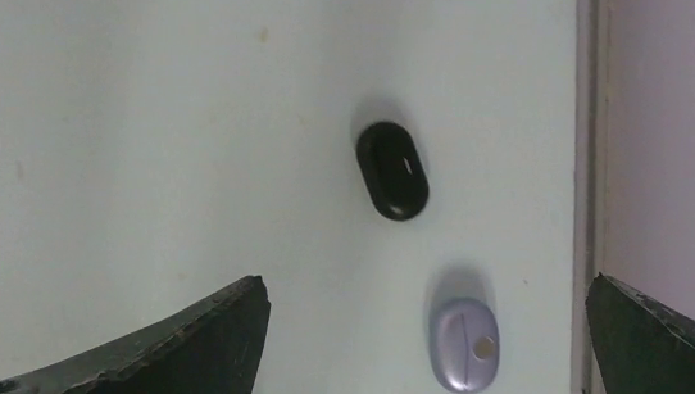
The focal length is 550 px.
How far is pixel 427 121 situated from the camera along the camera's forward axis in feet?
1.255

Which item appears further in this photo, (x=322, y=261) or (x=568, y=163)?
(x=568, y=163)

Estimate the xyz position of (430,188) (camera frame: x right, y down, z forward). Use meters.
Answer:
(0.058, -0.006, 0.379)

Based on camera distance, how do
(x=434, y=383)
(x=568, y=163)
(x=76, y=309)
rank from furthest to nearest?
(x=568, y=163)
(x=434, y=383)
(x=76, y=309)

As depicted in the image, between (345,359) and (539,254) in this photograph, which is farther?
(539,254)

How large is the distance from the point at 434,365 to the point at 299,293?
100 millimetres

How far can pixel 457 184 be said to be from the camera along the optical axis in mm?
383

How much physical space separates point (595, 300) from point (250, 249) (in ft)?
0.840

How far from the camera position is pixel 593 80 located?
0.412 meters

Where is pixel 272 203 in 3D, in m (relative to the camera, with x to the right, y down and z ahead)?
(-0.046, 0.004, 0.363)

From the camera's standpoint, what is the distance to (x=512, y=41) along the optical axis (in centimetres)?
39.7

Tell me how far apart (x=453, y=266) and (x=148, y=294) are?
19.5cm

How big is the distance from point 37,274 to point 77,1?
0.160 meters

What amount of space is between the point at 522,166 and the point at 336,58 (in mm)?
151

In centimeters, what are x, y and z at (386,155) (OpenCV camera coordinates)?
(2.6, -2.6, 35.9)

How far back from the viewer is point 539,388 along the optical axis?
382mm

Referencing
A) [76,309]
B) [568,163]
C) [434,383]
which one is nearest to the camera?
[76,309]

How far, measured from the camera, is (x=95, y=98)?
352mm

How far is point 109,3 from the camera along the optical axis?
357 millimetres

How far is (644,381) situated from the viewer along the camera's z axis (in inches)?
4.00

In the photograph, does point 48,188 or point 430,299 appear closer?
point 48,188

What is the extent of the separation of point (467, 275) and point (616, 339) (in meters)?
0.262

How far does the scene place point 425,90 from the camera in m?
0.383
